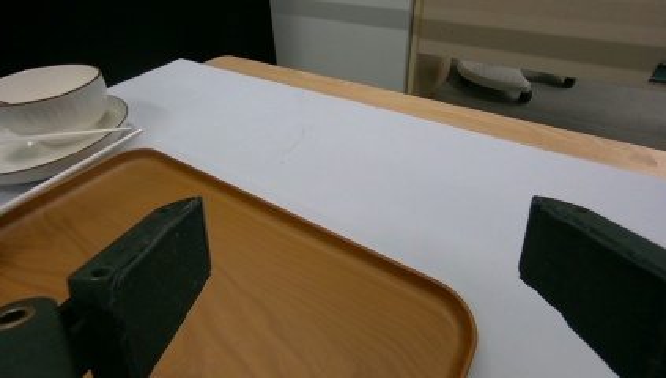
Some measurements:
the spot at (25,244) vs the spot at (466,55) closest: the spot at (25,244)
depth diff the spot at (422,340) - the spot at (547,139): -18.7 cm
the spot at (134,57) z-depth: 117.9 cm
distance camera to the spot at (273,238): 27.5 cm
